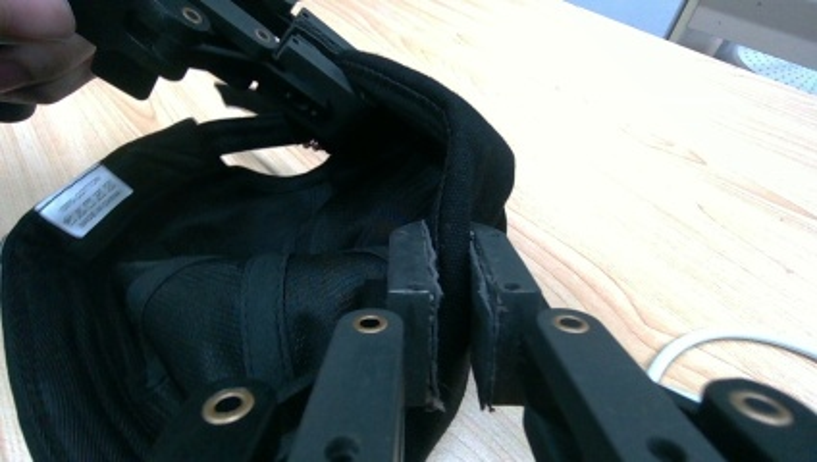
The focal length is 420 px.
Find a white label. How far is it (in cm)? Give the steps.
Position in the image: (85, 199)
Opposite edges: (71, 186), (101, 218)
Apparent size = sqrt((101 - 71)^2 + (218 - 186)^2) = 44 px
Actual size: about 1.8 cm
Depth = focal length * actual size / apparent size = 420 * 1.8 / 44 = 17.2 cm
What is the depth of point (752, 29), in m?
1.130
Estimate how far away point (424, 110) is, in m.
0.128
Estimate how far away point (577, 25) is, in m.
0.454
